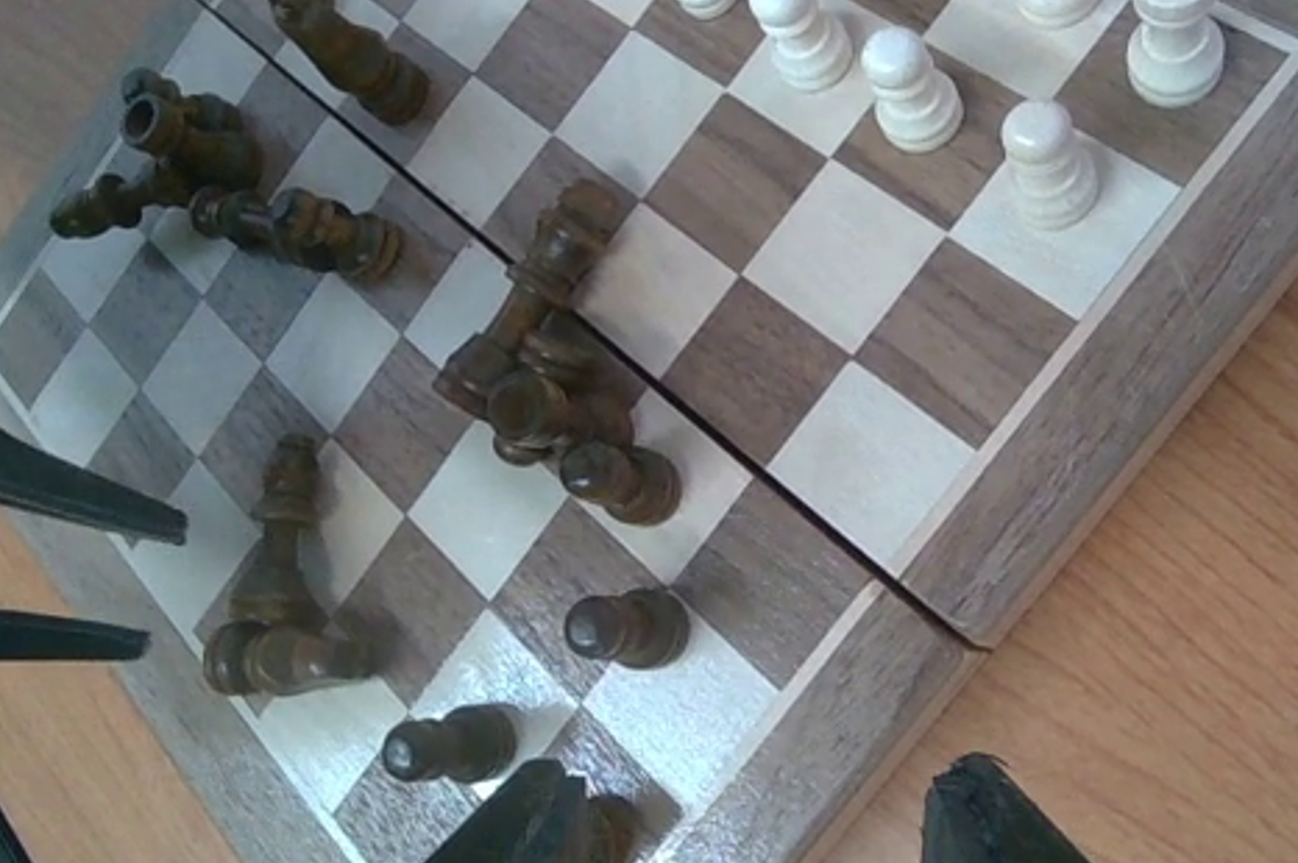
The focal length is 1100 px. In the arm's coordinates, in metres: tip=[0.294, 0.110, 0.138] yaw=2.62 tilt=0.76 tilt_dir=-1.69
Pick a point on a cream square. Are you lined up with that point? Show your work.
Cream square: pixel (856, 229)
Spot straight below the gripper: (969, 758)
Gap right in the image ~ -0.017 m
Gap up in the image ~ 0.101 m
Image right, in the arm's axes = (cos(yaw), sin(yaw)) = (cos(2.62), sin(2.62)) = (-0.867, 0.498)
Image up, in the arm's axes = (-sin(yaw), cos(yaw)) = (-0.498, -0.867)
Move = gap right * image right + gap up * image up = -0.017 * (-0.867, 0.498) + 0.101 * (-0.498, -0.867) = (-0.036, -0.096) m
Goal = tip + move = (0.294, 0.110) + (-0.036, -0.096) = (0.258, 0.014) m
Distance to move = sqrt((-0.036)**2 + (-0.096)**2) = 0.103 m
Lined up (within 0.02 m)? 0.103 >= 0.02, so no
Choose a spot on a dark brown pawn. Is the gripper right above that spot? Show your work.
Dark brown pawn: pixel (472, 744)
Spot straight below the gripper: (969, 758)
Gap right in the image ~ -0.095 m
Gap up in the image ~ 0.001 m
Image right, in the arm's axes = (cos(yaw), sin(yaw)) = (cos(2.62), sin(2.62)) = (-0.867, 0.498)
Image up, in the arm's axes = (-sin(yaw), cos(yaw)) = (-0.498, -0.867)
Move = gap right * image right + gap up * image up = -0.095 * (-0.867, 0.498) + 0.001 * (-0.498, -0.867) = (0.082, -0.048) m
Goal = tip + move = (0.294, 0.110) + (0.082, -0.048) = (0.376, 0.062) m
Distance to move = sqrt(0.082**2 + (-0.048)**2) = 0.095 m
Lined up (within 0.02 m)? 0.095 >= 0.02, so no
